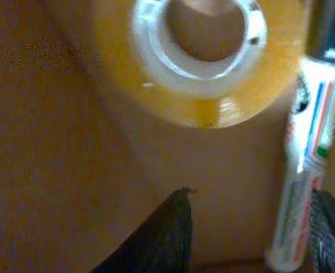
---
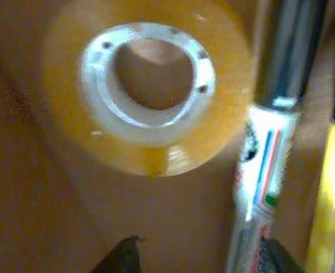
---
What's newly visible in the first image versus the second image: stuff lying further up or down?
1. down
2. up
1. down
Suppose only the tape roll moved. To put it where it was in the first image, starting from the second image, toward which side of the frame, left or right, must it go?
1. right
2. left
1. right
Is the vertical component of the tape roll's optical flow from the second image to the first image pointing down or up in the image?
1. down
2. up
2. up
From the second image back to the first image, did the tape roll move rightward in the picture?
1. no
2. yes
2. yes
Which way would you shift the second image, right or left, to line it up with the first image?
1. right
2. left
1. right
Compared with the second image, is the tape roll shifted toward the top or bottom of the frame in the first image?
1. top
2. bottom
1. top
